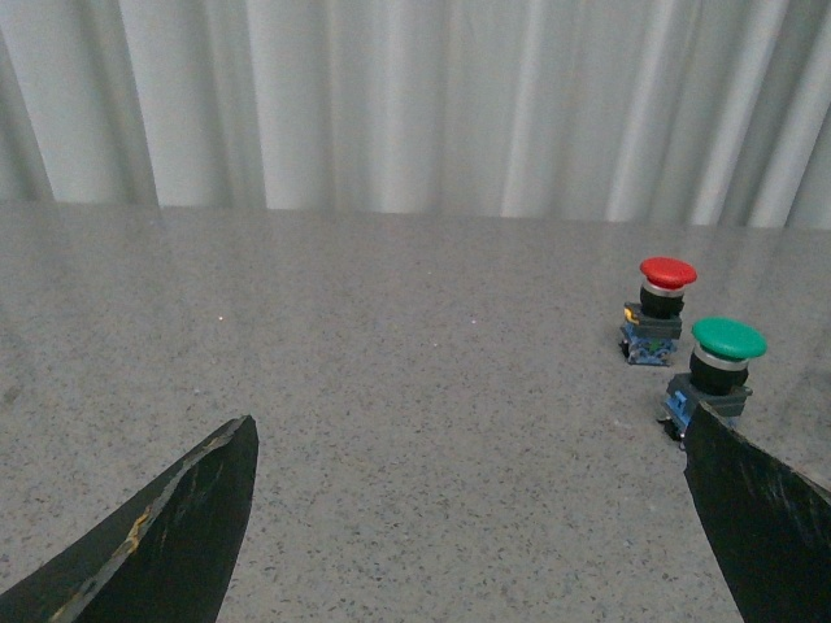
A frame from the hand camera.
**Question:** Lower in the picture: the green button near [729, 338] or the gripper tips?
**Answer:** In the picture, the gripper tips appear lower than the green button near [729, 338].

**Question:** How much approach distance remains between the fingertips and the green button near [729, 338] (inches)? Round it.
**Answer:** Still 6 inches.

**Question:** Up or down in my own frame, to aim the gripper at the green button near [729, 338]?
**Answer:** Move the gripper down.

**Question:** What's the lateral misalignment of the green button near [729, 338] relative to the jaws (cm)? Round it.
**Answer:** About 16 centimeters to the right, I think.

